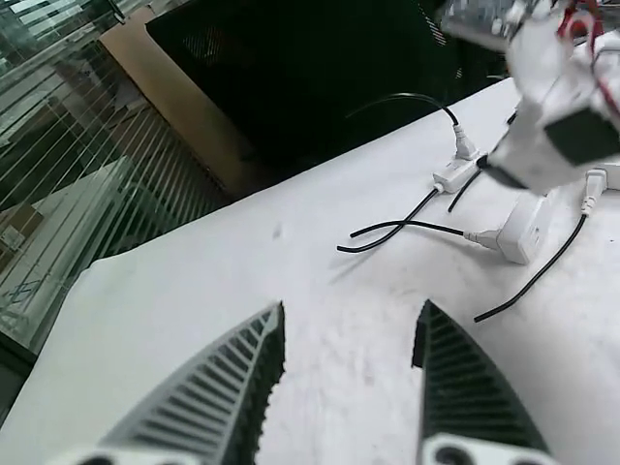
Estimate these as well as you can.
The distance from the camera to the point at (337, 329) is 36.1 cm.
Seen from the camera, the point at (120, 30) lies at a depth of 82.8 cm.
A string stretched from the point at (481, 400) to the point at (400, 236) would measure 31.3 cm.
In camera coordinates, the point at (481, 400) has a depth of 9.2 cm.
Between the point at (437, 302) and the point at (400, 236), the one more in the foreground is the point at (437, 302).
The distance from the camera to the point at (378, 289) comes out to 37.0 cm.
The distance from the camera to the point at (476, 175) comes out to 40.9 cm.
